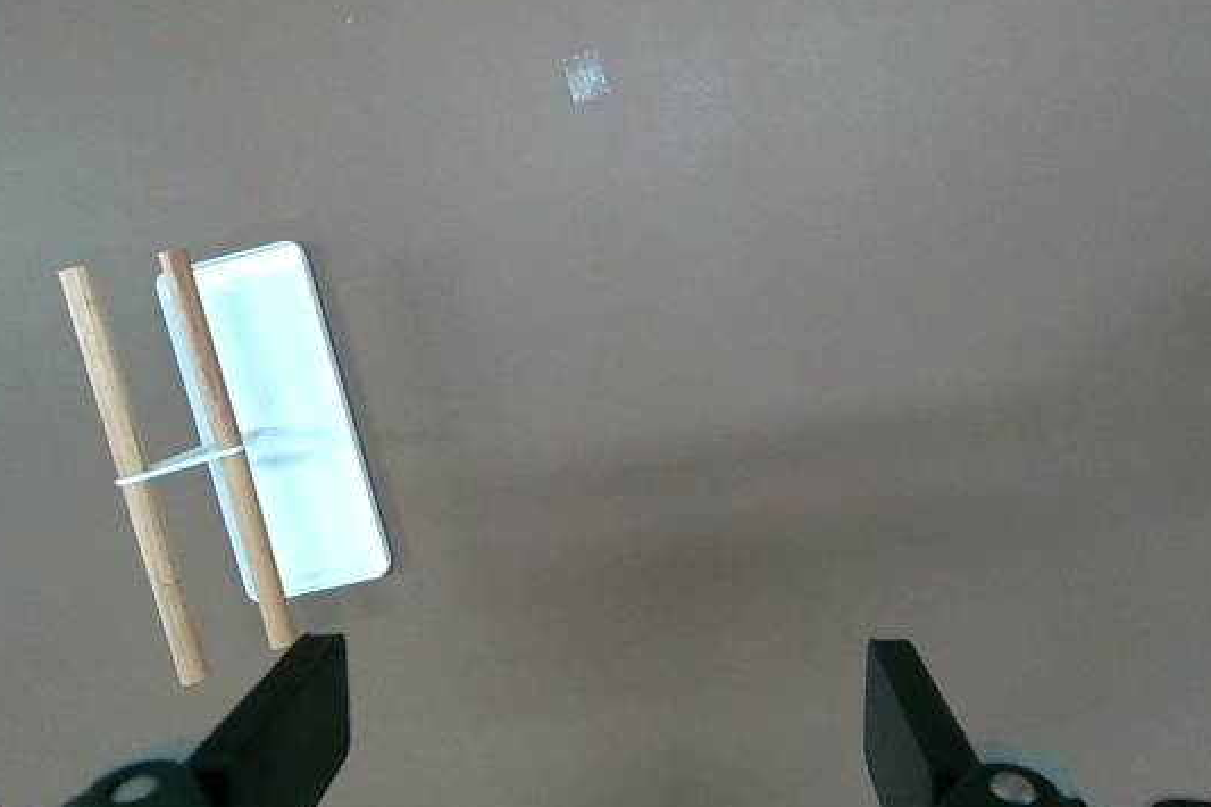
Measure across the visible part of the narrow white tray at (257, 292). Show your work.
Physical size ≈ 24.0 cm
Edge pixels: (246, 251), (341, 584)
Size in the image = √((341 − 246)² + (584 − 251)²) = 346 px
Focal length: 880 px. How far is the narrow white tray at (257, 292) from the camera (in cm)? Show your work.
Depth = focal length × physical size ÷ size in the image = 880 × 24.0 ÷ 346 = 61.0 cm
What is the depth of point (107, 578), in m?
0.632
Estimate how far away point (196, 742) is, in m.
0.640
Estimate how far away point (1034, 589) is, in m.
0.589
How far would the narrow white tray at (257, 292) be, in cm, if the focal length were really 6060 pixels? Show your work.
Depth = focal length × physical size ÷ size in the image = 6060 × 24.0 ÷ 346 = 420.3 cm
